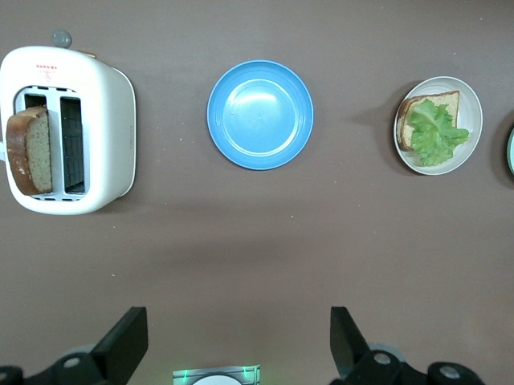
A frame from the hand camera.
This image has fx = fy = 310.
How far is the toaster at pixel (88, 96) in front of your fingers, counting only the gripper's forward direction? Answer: approx. 0.258 m
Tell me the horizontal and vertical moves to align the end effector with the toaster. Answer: left: 0.215 m, up: 0.171 m
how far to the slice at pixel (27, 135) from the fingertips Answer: approx. 0.349 m
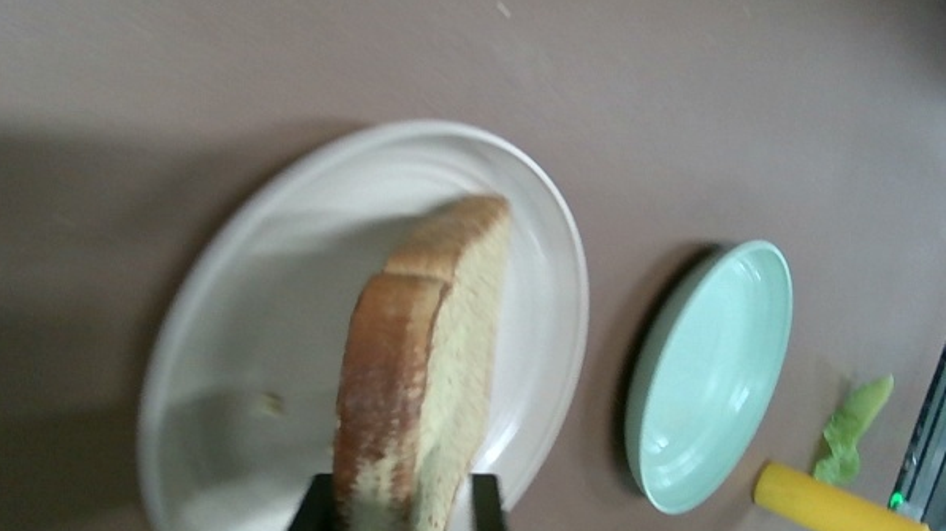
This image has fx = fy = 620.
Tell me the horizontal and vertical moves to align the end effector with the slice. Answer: right: 0.005 m, up: 0.048 m
